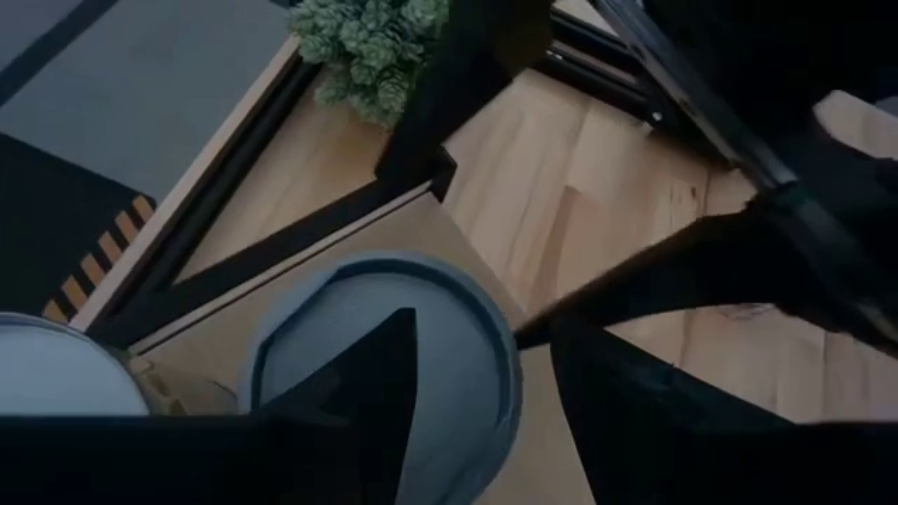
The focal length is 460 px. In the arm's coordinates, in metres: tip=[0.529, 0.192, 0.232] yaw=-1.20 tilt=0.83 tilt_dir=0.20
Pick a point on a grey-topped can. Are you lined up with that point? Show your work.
Grey-topped can: pixel (460, 368)
Going straight down, the gripper lands at: (486, 344)
Offset right in the image ~ -0.006 m
Offset up in the image ~ -0.006 m
Image right, in the arm's axes = (cos(yaw), sin(yaw)) = (cos(-1.20), sin(-1.20)) = (0.362, -0.932)
Image up, in the arm's axes = (-sin(yaw), cos(yaw)) = (0.932, 0.362)
Move = offset right * image right + offset up * image up = -0.006 * (0.362, -0.932) + (-0.006) * (0.932, 0.362) = (-0.008, 0.003) m
New position = tip + move = (0.529, 0.192) + (-0.008, 0.003) = (0.521, 0.195) m
Distance to move = sqrt((-0.008)**2 + 0.003**2) = 0.009 m
Lined up (within 0.02 m)? 0.009 < 0.02, so yes
